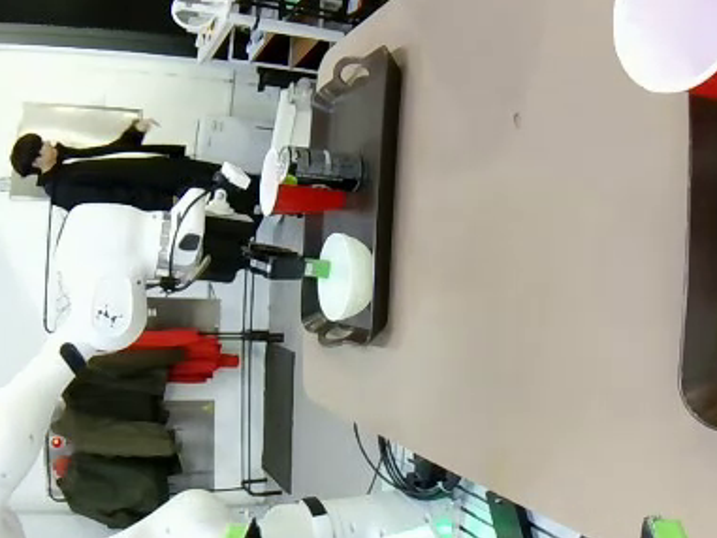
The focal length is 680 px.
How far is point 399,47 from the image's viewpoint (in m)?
0.867

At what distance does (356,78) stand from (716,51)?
0.715 meters

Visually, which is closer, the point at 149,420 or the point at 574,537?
the point at 574,537

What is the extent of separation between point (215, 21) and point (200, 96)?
1233 mm

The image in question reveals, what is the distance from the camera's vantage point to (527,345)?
0.588m

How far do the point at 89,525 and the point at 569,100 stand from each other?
14.118ft

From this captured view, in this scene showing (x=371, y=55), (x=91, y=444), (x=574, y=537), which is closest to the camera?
(x=574, y=537)

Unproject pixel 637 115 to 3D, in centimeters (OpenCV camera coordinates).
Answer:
(20.6, -12.0, 47.8)

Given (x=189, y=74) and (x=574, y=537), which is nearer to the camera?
(x=574, y=537)

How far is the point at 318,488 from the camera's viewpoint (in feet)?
11.612

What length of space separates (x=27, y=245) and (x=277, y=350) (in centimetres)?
170.5

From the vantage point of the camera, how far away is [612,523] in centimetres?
47.0

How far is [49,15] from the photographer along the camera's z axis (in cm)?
402.3

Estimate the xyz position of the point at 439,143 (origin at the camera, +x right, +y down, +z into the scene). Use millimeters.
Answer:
(89, -142, 758)

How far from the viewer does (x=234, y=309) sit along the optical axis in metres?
4.224

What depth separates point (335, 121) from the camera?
1.059 metres

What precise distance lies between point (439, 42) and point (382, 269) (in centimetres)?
28.5

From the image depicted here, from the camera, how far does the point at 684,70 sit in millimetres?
314

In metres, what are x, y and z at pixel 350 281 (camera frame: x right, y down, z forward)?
(-0.010, 0.015, 0.867)

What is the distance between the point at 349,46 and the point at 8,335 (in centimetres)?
357.9

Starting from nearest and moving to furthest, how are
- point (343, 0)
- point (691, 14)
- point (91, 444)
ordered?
point (691, 14) → point (343, 0) → point (91, 444)

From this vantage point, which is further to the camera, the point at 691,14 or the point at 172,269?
the point at 172,269

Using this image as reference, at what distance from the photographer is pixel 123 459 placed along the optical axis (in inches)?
153.08
